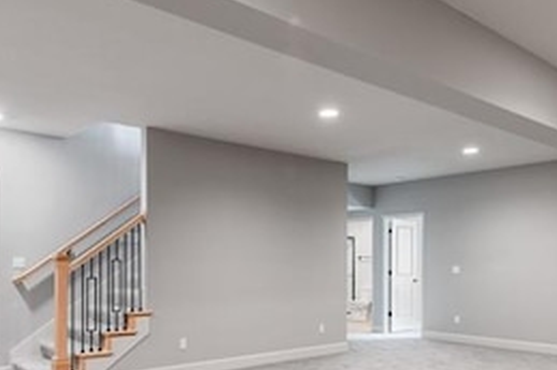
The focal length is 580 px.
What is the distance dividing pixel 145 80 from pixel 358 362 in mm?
4371

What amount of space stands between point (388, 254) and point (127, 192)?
5168 millimetres

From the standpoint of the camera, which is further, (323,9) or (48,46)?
(48,46)

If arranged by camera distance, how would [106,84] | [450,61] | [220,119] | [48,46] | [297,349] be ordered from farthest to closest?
[297,349]
[220,119]
[106,84]
[48,46]
[450,61]

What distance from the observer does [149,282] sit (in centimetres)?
608

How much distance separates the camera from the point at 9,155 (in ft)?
21.2

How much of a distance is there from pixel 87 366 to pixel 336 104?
134 inches

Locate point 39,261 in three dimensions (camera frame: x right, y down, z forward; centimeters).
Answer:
(-270, 90, 658)

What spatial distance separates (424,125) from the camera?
239 inches

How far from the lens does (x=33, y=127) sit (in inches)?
250

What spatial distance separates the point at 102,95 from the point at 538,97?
3.48 m

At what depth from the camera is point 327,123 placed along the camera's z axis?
6005 mm

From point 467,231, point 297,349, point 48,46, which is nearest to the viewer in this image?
point 48,46

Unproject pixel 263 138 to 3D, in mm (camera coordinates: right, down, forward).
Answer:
(-164, -482, 6778)

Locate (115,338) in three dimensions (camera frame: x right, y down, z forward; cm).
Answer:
(-163, 157, 570)

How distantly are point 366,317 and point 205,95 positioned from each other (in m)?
8.42

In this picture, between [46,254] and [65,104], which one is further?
[46,254]

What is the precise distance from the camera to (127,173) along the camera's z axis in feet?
24.7

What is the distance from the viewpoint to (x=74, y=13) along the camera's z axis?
3.56 m

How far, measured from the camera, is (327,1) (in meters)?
2.68

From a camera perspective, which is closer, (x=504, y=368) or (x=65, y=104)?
(x=65, y=104)

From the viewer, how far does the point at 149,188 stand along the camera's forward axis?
20.4 feet

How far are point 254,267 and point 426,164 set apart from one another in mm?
3043
